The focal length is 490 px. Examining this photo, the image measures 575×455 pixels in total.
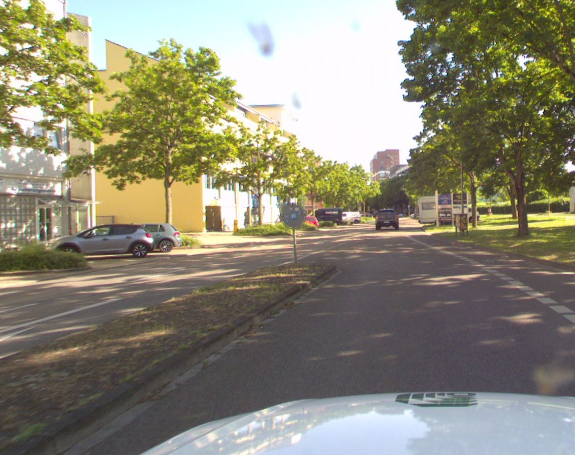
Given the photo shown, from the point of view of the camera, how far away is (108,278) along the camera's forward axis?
53.4ft

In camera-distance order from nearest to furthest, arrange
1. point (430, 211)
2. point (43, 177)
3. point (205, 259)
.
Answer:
point (205, 259) → point (43, 177) → point (430, 211)

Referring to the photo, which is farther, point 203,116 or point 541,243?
point 203,116

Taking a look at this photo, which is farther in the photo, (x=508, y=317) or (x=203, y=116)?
(x=203, y=116)

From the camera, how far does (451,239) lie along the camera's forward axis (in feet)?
80.2

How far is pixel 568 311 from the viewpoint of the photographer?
254 inches

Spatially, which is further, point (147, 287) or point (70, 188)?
point (70, 188)

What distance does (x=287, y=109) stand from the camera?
266ft

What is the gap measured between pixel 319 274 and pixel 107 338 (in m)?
5.46

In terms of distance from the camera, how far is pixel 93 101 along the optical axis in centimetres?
1881

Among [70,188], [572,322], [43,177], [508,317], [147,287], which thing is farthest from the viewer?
[70,188]

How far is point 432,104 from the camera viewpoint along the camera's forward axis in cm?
2283

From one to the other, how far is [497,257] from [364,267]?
4772mm

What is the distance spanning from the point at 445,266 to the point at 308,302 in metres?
5.88

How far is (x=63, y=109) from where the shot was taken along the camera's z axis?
2086 cm

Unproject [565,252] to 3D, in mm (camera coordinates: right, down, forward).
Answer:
(8895, 849, 14223)

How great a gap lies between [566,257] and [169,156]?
74.2 feet

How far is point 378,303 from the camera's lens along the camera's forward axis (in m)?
8.14

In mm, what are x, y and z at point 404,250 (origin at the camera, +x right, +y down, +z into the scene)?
(4723, 946, 19419)

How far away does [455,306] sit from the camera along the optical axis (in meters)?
7.37

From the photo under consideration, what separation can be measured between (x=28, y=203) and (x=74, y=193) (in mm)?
4535

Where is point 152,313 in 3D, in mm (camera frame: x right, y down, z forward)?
(-1769, 1201, 7944)

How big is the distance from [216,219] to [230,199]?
368cm
